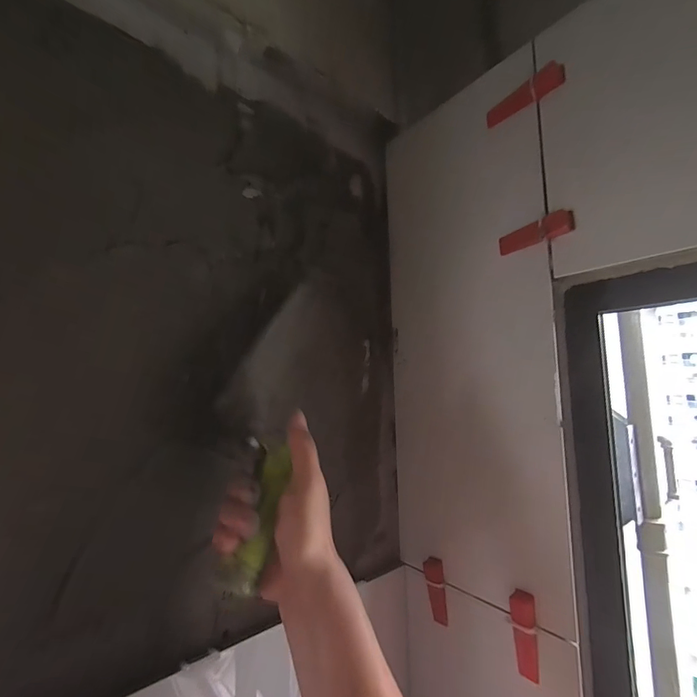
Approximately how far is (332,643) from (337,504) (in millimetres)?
201

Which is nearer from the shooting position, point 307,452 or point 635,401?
point 307,452

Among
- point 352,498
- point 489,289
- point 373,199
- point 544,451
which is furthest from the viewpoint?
point 373,199

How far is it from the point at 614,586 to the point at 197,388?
0.480m

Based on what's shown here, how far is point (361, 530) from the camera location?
0.485 m

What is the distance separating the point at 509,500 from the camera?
1.312 feet

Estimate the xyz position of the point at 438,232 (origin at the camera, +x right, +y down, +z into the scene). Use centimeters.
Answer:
(11.5, -14.8, 47.6)

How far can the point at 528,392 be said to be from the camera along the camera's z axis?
386mm

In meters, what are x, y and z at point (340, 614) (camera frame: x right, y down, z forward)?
(-0.006, 0.192, 0.269)

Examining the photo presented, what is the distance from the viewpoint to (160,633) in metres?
0.326

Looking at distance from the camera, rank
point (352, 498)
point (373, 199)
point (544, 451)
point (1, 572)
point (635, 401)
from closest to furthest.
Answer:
point (1, 572) < point (544, 451) < point (352, 498) < point (373, 199) < point (635, 401)

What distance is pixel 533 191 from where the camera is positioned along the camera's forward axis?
38.1 centimetres

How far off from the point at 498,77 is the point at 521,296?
0.823 feet

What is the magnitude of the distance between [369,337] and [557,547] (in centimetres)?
31.3

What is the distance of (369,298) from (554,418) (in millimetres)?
266

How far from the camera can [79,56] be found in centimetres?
33.1

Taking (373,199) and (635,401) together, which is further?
(635,401)

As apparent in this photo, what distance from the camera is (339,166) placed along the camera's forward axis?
51.9 centimetres

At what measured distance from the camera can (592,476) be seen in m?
0.414

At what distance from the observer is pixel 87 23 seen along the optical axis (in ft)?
1.124

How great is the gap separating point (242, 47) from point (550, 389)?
0.499 metres

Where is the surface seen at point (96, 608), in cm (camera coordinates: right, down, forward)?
(-20.5, 21.1, 30.4)

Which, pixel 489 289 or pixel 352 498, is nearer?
pixel 489 289
